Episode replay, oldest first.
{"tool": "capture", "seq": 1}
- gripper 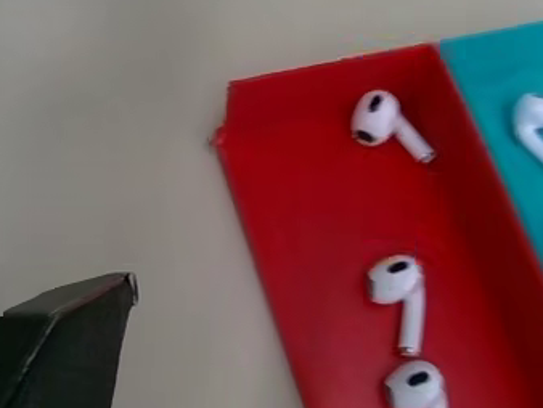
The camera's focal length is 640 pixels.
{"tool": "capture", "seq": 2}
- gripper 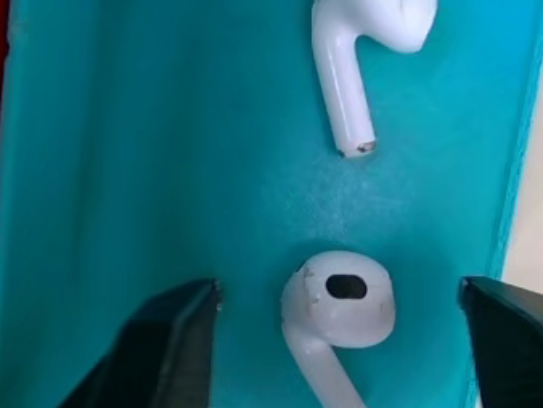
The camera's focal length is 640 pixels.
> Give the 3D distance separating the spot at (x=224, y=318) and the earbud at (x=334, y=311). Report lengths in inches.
0.9
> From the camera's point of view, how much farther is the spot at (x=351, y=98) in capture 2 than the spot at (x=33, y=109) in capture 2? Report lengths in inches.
0.9
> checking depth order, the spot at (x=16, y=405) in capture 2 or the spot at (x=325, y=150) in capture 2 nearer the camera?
spot at (x=16, y=405) in capture 2
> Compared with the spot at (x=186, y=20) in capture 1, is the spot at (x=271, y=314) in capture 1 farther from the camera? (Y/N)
N
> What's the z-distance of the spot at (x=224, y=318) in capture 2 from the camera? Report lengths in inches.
4.4
